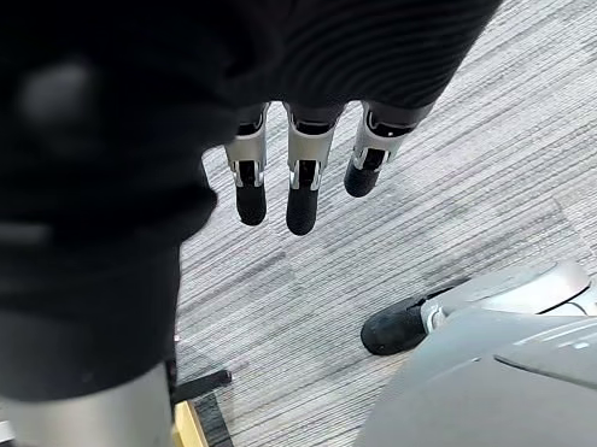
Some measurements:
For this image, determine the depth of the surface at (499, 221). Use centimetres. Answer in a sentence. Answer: From the viewpoint of this photo, the surface at (499, 221) is 52.8 cm away.
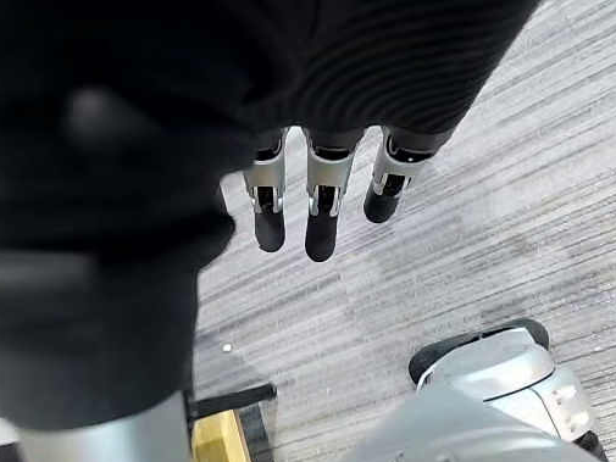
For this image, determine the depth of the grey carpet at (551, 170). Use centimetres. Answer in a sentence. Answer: From the viewpoint of this photo, the grey carpet at (551, 170) is 53.1 cm away.
